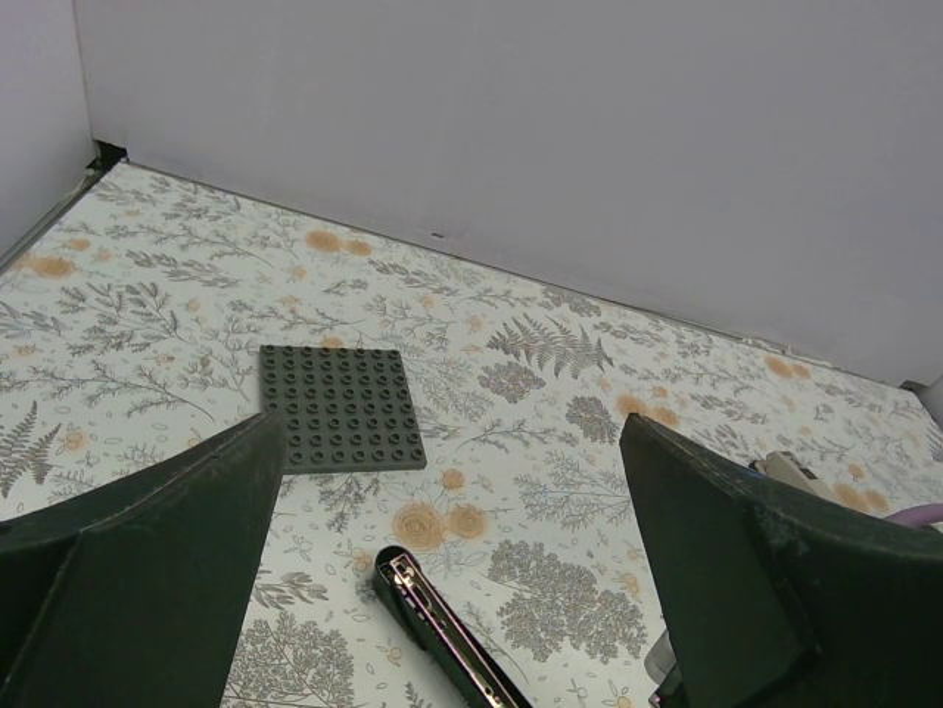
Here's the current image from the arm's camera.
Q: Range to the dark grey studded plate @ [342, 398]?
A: 0.490 metres
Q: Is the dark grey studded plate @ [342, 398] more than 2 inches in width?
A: Yes
